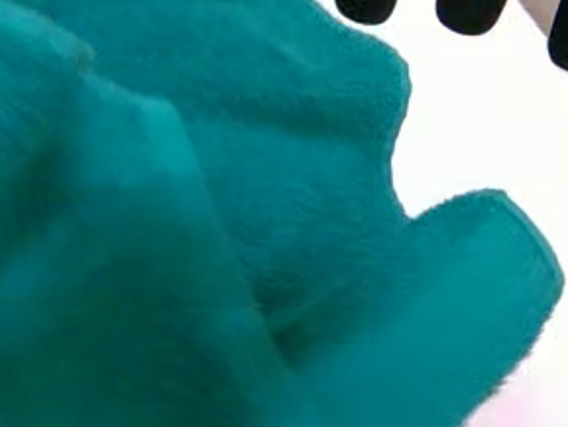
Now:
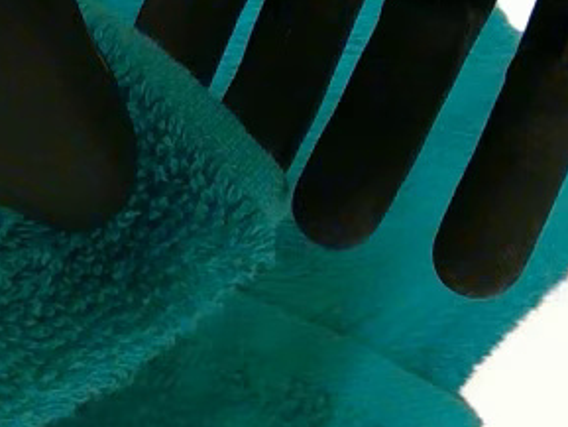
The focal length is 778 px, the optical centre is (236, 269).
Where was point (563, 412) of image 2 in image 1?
out of view
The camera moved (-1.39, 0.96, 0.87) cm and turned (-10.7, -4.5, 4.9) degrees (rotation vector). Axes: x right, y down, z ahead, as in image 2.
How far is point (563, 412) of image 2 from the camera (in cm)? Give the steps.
Same point in image 1: out of view, so can't triangulate
Estimated depth ≈ 25.4 cm
